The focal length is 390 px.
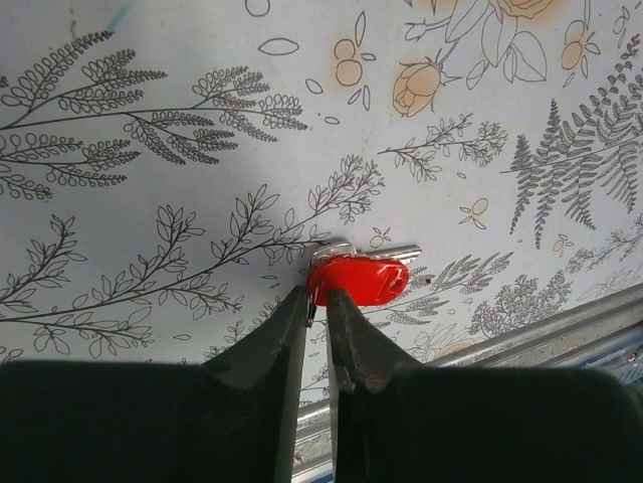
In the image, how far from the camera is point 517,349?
0.814 feet

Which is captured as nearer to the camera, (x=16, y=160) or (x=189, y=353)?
(x=16, y=160)

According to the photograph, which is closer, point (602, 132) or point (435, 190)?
point (435, 190)

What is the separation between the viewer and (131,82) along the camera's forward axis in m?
0.097

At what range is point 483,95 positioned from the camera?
0.142 metres

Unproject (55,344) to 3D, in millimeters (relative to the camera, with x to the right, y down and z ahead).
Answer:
(-84, 31, 121)

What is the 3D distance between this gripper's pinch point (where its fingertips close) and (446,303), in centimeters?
7.9

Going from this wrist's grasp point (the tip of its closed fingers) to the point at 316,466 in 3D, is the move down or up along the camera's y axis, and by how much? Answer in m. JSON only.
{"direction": "down", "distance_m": 0.103}

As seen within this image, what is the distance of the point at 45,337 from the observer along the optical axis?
118 millimetres

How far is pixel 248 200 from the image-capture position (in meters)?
0.124

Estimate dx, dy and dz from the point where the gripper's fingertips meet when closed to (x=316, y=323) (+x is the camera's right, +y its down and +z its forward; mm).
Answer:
(1, 13, 13)

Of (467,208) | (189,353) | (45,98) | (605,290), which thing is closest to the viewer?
(45,98)

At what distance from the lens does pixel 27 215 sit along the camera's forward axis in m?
0.101

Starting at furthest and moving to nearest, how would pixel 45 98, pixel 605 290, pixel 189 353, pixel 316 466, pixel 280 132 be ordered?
pixel 605 290, pixel 316 466, pixel 189 353, pixel 280 132, pixel 45 98

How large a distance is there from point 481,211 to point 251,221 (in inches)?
4.06

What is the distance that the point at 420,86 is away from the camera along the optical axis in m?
0.130

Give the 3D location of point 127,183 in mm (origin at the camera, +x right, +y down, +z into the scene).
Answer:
(-54, -17, 107)

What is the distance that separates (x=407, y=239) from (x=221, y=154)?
3.28 inches

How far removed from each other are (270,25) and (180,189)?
0.052 m

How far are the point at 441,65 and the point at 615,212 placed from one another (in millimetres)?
159

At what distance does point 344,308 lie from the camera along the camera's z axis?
0.376ft

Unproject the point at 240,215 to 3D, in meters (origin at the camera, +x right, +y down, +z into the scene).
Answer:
(-0.027, -0.010, 0.126)

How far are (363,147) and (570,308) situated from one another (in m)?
0.202

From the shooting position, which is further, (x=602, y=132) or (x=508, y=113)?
(x=602, y=132)

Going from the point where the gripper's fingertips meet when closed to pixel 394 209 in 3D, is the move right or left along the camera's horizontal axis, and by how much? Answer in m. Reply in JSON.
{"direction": "right", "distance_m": 0.031}

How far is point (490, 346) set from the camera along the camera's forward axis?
0.231m

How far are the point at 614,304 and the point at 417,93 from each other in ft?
0.808
